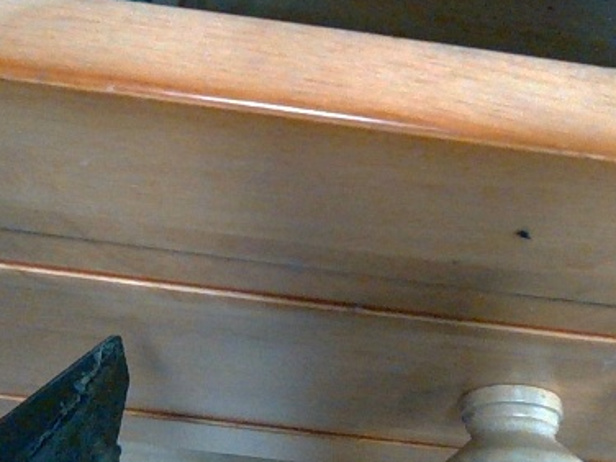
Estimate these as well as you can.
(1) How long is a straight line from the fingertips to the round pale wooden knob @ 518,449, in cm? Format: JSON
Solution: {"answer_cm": 2.5}
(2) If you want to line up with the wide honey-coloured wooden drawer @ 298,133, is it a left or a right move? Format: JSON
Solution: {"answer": "left"}
